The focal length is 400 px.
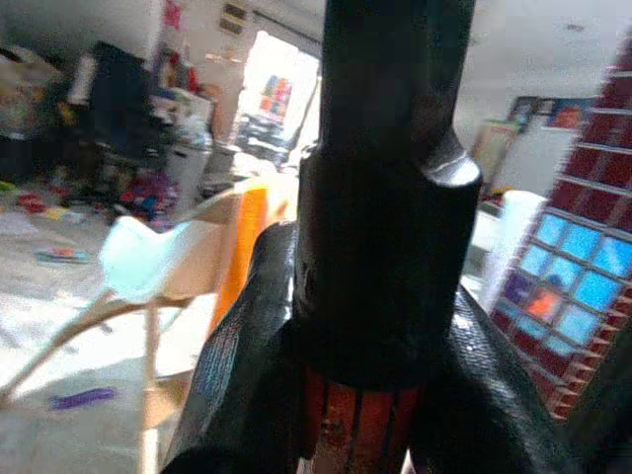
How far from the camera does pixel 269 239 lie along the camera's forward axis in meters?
0.084

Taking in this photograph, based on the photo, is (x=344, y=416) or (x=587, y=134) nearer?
(x=344, y=416)

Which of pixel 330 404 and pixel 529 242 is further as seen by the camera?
pixel 529 242

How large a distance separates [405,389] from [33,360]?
4.257ft

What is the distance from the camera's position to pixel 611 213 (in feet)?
1.840

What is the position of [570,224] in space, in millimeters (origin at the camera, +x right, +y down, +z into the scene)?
(380, -20, 610)

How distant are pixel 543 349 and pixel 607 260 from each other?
15.2 centimetres

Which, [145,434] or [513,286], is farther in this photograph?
[145,434]

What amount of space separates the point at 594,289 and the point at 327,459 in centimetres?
61.2

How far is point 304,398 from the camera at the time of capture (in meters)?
0.062

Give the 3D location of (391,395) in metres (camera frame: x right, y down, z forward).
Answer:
(0.010, 0.023, 0.059)

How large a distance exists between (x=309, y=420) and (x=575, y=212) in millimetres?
671

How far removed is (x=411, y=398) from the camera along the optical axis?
0.060m

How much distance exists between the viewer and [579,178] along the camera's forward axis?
617 mm

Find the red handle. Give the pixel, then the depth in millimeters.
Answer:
(355,430), 63 millimeters

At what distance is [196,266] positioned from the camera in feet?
2.934

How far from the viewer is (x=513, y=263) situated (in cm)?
67.5

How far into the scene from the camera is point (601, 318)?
53.2 centimetres
